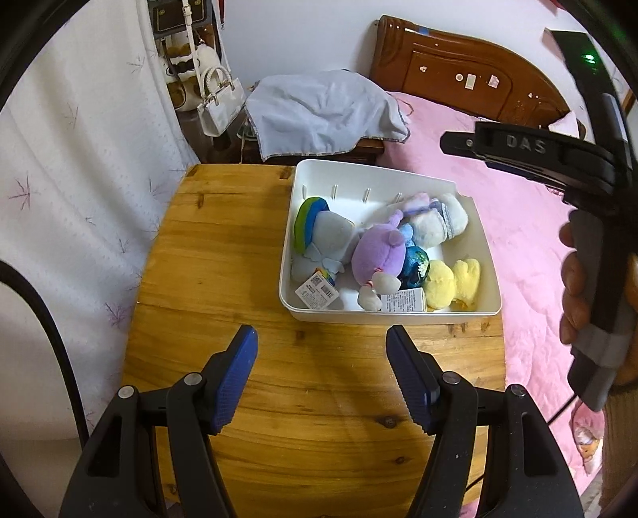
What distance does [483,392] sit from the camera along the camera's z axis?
64mm

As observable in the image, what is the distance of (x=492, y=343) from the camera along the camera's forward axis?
337 millimetres

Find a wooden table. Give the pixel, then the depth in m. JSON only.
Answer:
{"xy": [223, 255], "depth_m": 0.376}

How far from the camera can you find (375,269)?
0.294 metres

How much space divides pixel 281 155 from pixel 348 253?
58.3cm

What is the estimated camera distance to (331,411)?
11.20 inches

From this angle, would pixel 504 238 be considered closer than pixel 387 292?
No

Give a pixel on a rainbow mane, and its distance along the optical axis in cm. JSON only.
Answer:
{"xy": [310, 221], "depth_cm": 32.1}

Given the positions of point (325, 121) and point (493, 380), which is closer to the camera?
point (493, 380)

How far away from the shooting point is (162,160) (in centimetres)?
51.1

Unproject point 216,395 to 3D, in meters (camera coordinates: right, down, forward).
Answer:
(-0.035, 0.047, 0.070)

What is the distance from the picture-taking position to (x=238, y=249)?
38.2 cm

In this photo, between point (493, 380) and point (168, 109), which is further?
point (168, 109)

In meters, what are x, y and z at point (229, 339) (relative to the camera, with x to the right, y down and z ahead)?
(-0.126, 0.113, 0.319)

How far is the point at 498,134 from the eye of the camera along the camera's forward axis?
0.283 feet

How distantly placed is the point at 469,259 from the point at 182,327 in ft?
1.545

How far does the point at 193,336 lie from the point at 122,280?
9.52 inches

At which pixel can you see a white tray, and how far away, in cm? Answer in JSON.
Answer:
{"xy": [488, 255], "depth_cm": 31.9}

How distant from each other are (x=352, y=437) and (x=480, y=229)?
37.1 centimetres

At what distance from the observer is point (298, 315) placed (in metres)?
0.295
